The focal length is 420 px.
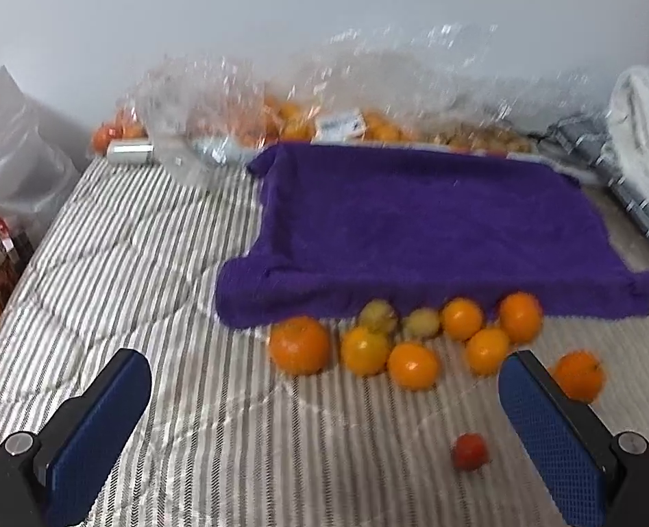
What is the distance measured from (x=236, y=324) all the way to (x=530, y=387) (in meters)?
0.24

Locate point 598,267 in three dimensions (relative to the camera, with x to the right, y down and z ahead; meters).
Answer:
(0.262, 0.008, 0.343)

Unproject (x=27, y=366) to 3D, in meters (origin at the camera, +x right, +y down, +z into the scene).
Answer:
(-0.225, 0.083, 0.255)

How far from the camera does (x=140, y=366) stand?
10.1 cm

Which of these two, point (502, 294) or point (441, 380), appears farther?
point (502, 294)

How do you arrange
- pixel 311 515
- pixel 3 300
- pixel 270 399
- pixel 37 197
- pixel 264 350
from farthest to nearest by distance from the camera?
pixel 37 197
pixel 3 300
pixel 264 350
pixel 270 399
pixel 311 515

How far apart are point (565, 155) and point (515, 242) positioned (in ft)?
0.73

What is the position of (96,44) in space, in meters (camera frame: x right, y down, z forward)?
(-0.332, -0.310, 0.483)

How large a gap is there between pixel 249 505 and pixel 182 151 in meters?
0.37

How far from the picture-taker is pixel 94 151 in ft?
1.54

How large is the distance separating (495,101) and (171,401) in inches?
19.23

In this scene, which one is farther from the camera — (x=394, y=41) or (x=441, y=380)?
(x=394, y=41)

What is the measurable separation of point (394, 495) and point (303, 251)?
21.2 centimetres

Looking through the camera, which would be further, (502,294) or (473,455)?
(502,294)

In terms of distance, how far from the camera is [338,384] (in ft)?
0.91

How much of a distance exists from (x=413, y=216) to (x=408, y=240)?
4.0 cm

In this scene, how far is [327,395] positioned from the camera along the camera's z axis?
27.1cm

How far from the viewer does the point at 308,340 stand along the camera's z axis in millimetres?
269

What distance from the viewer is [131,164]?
0.46 meters

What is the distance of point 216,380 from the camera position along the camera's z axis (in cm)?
27.3

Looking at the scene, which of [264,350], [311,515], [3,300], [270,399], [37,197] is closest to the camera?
[311,515]

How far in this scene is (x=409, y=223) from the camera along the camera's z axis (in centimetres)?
40.1

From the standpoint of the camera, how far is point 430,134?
50.6 centimetres
